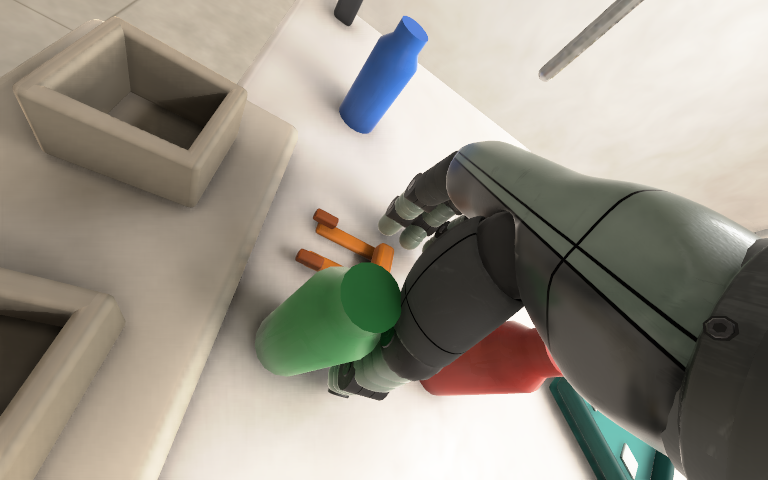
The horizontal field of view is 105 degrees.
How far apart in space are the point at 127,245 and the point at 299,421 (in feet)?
0.405

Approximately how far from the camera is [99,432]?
0.106m

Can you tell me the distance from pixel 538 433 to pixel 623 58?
2845 millimetres

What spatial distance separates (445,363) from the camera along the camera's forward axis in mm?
109

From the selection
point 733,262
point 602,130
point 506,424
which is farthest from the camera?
point 602,130

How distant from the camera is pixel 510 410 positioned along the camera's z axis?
25.2 cm

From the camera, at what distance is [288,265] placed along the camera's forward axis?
0.648ft

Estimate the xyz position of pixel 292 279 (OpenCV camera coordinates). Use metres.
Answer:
(-0.060, 0.026, 0.195)

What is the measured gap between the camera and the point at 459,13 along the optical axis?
1.996 metres

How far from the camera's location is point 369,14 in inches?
80.97

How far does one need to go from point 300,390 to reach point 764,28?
334.6cm

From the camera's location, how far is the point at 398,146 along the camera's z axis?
32.3 centimetres

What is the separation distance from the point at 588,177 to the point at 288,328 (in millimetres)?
116

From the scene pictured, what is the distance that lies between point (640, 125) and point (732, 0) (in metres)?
0.868

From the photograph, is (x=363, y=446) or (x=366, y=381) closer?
(x=366, y=381)

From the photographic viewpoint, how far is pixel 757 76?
6.945 feet

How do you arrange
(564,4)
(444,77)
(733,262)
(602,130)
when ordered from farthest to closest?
(602,130), (444,77), (564,4), (733,262)

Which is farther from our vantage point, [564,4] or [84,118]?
[564,4]

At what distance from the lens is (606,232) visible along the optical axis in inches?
2.53

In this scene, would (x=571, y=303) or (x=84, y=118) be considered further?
(x=84, y=118)

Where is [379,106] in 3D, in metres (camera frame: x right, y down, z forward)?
(-0.004, -0.122, 0.271)

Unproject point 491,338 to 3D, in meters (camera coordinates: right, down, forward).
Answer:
(0.063, 0.058, 0.172)

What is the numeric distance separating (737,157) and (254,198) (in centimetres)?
417.4
